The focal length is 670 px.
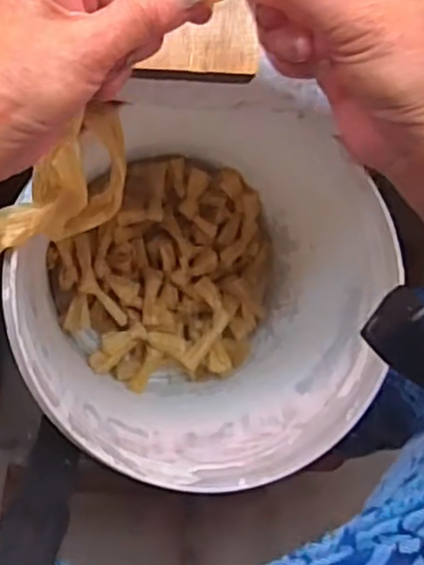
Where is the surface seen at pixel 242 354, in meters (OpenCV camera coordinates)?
(0.027, 0.065, 0.675)

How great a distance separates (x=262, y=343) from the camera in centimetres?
66.7

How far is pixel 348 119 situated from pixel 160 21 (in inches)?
3.38

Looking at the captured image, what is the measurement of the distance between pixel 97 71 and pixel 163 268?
42.4 centimetres

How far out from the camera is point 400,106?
0.799ft

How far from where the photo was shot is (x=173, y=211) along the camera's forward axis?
2.158ft

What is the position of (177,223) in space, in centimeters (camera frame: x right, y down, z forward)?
(-3.4, -5.9, 65.9)

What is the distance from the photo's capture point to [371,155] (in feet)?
0.908

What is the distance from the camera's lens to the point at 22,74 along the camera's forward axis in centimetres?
22.6

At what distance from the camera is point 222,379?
0.662 m

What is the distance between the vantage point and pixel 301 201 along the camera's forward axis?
0.596m

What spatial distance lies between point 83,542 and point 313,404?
347mm

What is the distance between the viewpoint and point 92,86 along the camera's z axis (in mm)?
242

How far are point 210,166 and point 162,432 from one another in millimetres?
259

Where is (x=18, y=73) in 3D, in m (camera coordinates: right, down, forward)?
(-0.069, -0.074, 0.226)

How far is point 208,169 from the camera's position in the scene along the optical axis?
0.662 metres
